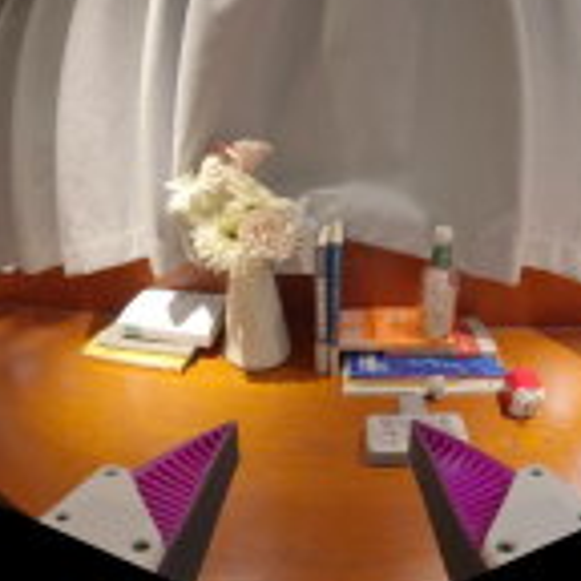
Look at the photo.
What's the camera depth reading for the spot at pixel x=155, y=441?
Somewhere near 0.471 m.
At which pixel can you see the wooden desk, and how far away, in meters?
x=272, y=506, 0.367 m
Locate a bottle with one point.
x=437, y=276
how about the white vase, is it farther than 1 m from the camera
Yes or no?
No
